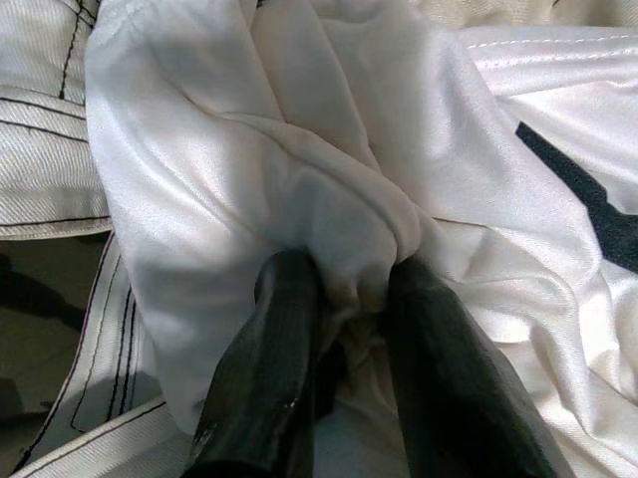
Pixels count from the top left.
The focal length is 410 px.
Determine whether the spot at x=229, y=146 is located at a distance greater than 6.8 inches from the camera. No.
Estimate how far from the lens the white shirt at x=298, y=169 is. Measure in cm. I'd estimate 8.8 centimeters.
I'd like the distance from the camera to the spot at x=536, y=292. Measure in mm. The depth is 93 millimeters.
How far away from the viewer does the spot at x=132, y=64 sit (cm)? That's 9.4 centimeters.
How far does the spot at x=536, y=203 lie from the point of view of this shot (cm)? Estimated at 9.2 centimeters.
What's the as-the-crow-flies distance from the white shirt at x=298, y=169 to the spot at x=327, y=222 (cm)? They're about 1.4 centimeters apart.
